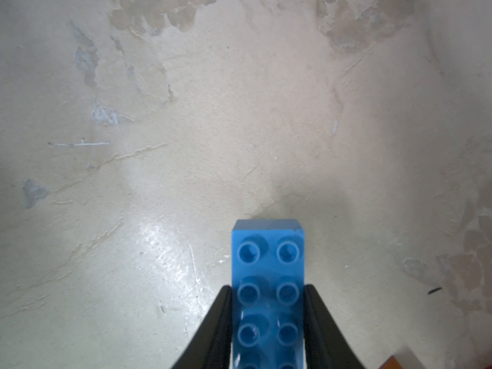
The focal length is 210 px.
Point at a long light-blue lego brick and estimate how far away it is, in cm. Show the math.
Position in the image: (267, 241)
Endpoints: (233, 294), (302, 294)
Size in the image = 302 - 233 = 69 px
Real size ~ 2.9 cm
Distance from the camera = focal length * real size / size in the image = 210 * 2.9 / 69 = 8.8 cm
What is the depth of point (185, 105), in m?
0.147
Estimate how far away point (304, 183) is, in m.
0.152
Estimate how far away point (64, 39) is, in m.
0.143
